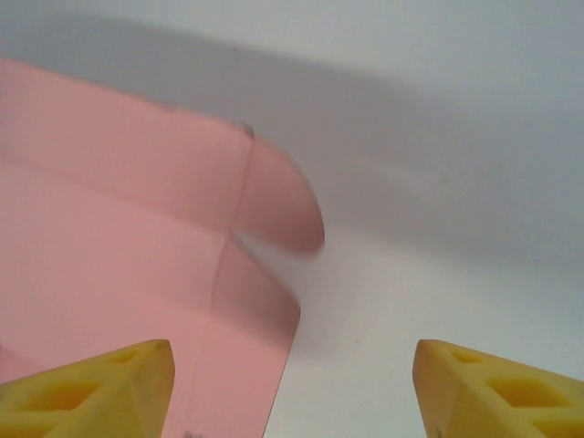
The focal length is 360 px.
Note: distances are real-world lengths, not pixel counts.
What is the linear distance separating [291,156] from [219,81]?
75 millimetres

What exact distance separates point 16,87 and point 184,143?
143mm

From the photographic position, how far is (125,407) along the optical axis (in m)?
0.07

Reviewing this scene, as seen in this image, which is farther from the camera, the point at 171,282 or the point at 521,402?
the point at 171,282

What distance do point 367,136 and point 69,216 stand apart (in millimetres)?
198

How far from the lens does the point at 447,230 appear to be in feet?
0.66

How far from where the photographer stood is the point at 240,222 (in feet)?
0.71

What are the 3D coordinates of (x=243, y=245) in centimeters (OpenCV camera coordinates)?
(-3.0, 1.6, 21.4)

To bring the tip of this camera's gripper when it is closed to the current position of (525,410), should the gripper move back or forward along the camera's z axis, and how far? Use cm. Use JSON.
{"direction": "back", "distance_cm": 3.3}

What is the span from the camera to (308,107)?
0.748 feet

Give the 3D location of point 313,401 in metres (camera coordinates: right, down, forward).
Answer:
(0.011, 0.100, 0.193)

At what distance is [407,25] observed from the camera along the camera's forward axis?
0.755 feet

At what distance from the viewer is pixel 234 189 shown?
221mm

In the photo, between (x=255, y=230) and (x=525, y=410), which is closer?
(x=525, y=410)

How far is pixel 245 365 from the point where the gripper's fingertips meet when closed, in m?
0.12

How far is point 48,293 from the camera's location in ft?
0.73

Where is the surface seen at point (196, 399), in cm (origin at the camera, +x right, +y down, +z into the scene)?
(-5.5, 10.2, 20.0)

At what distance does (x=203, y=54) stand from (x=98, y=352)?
0.674ft

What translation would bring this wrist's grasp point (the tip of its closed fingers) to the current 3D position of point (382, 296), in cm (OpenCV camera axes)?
(4.9, 0.8, 10.5)

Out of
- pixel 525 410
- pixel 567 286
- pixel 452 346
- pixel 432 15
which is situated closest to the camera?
pixel 525 410

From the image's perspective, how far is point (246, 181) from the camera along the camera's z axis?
8.72 inches

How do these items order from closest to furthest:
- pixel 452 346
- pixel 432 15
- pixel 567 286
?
pixel 452 346
pixel 567 286
pixel 432 15

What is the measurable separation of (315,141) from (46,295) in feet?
0.64

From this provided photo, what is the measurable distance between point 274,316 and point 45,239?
0.522ft

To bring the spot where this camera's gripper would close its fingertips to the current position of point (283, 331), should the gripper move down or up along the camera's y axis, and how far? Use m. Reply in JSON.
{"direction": "down", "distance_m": 0.029}

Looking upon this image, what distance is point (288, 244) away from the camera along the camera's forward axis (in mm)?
212

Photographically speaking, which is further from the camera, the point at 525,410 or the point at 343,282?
the point at 343,282
